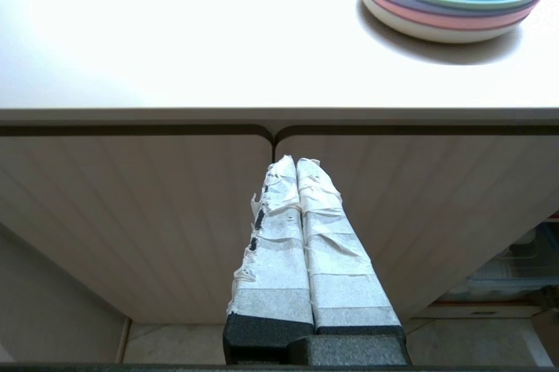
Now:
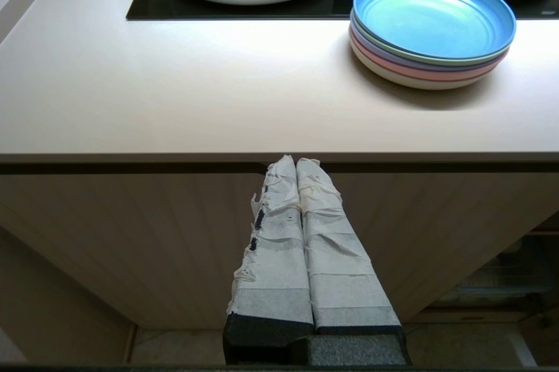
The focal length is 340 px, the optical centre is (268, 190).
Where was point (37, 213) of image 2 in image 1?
[14, 187]
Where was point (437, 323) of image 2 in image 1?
[445, 319]
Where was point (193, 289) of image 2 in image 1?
[189, 278]
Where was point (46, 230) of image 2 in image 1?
[26, 208]
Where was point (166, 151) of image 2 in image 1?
[152, 106]
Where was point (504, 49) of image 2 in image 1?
out of view
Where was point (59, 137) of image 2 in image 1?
[32, 92]
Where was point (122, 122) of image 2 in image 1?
[104, 76]
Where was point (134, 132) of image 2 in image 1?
[116, 87]
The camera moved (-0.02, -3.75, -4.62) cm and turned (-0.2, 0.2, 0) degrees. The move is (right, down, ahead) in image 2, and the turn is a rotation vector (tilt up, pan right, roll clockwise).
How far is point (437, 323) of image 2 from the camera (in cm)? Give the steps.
In image 1: (445, 319)
Lens distortion: small
With the camera's turn undone = (445, 319) rotated by (0.2, -0.2, 0) degrees = (443, 317)
Shift in x = 443 - 437 = 6 px, too small to triangulate
Depth by eye ≈ 114.2 cm
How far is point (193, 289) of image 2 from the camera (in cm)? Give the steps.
In image 1: (189, 278)
Lens distortion: small
With the camera's turn undone = (189, 278) rotated by (0.2, -0.2, 0) degrees = (188, 277)
Shift in y = 277 - 289 = -12 px
Pixels from centre = 277 - 190 = 87 px
Depth = (focal length × move down - pixels from centre × move ahead) / shift = (340 × (-3.75) - 87 × (-4.62)) / (-12) = (-1275 - (-401.94)) / (-12) = -873.06 / (-12) = 72.8 cm
